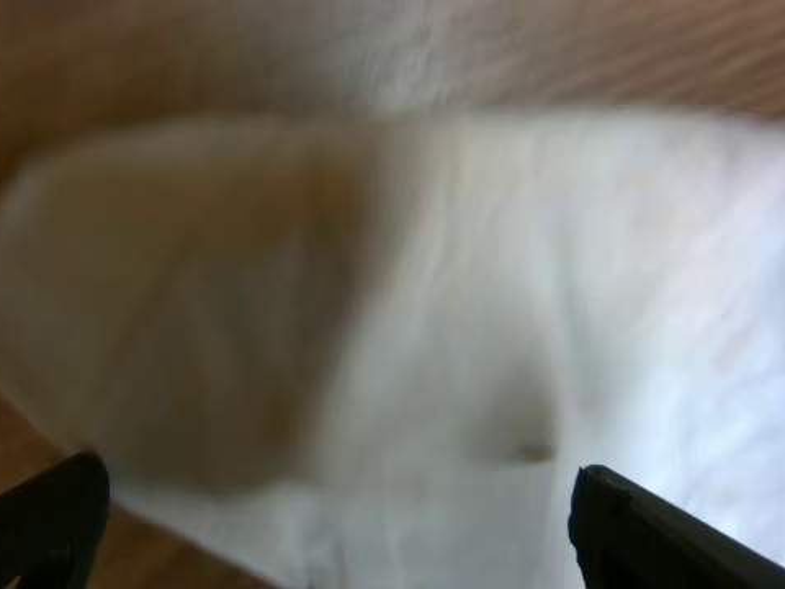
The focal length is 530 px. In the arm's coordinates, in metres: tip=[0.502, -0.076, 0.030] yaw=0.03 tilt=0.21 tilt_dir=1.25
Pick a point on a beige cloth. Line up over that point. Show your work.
Beige cloth: at (339, 313)
Spot straight below the gripper: (330, 406)
Error right in the picture ≈ 0.002 m
Error up in the picture ≈ 0.023 m
Picture right, in the arm's axes = (cos(yaw), sin(yaw)) = (cos(0.03), sin(0.03)) = (1.000, 0.030)
Picture up, in the arm's axes = (-sin(yaw), cos(yaw)) = (-0.030, 1.000)
Move = error right × picture right + error up × picture up = 0.002 × (1.000, 0.030) + 0.023 × (-0.030, 1.000) = (0.001, 0.023) m
New position = tip + move = (0.502, -0.076) + (0.001, 0.023) = (0.503, -0.053) m
Length of the move = √(0.001² + 0.023²) = 0.023 m
Lined up to begin with (within 0.02 m)? 0.023 ≥ 0.02, so no
